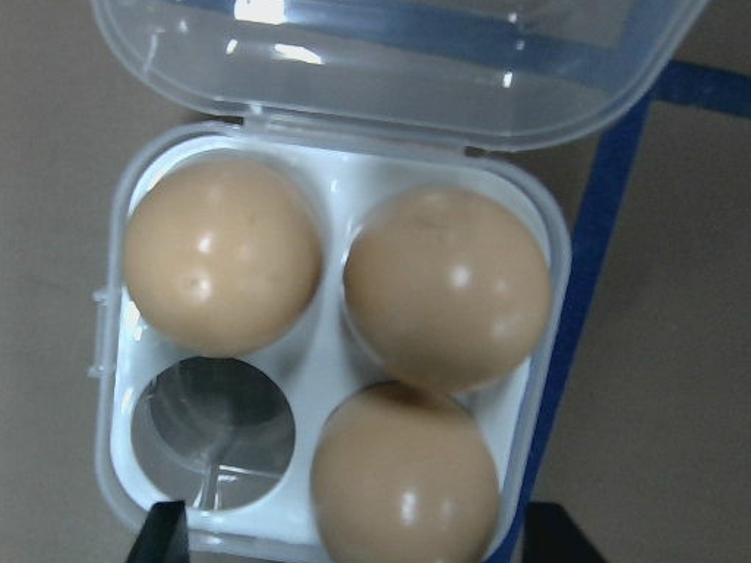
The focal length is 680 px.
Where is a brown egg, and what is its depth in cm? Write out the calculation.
Pixel: (404, 477)
Edges: (312, 492), (498, 492)
Span in the image = 498 - 312 = 186 px
Actual span ≈ 4.0 cm
Depth = focal length · actual span / span in the image = 680 · 4.0 / 186 = 14.6 cm
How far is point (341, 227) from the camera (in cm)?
15.5
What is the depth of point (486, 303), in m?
0.129
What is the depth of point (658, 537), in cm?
19.6
